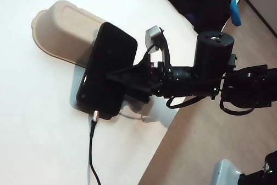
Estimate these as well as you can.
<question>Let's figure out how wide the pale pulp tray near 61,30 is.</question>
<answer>Maybe 0.115 m.</answer>
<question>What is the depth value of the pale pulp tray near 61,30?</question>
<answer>It's about 0.419 m away.</answer>
